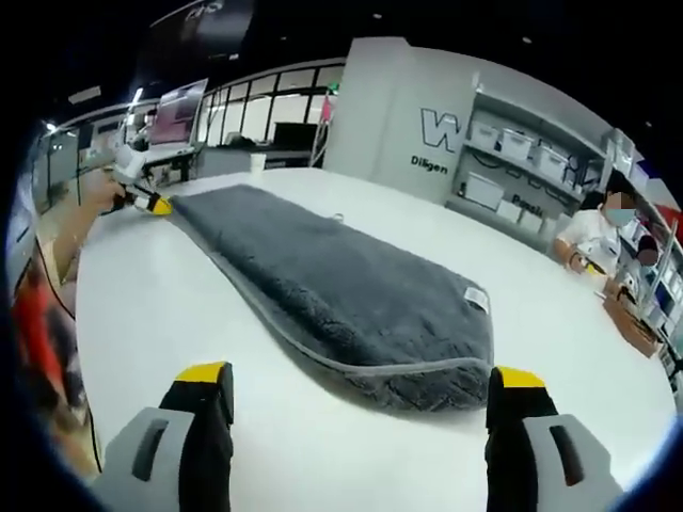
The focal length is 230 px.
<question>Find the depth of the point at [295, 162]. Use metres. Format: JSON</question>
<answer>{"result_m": 2.606}</answer>
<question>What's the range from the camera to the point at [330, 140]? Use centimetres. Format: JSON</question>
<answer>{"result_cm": 262.4}</answer>
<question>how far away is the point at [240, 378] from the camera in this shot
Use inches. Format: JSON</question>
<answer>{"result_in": 5.9}</answer>
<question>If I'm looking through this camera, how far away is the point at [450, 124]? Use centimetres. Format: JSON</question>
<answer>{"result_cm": 205.8}</answer>
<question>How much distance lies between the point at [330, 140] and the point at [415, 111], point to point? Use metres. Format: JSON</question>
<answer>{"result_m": 1.158}</answer>
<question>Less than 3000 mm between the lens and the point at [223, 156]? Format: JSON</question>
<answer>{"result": true}</answer>
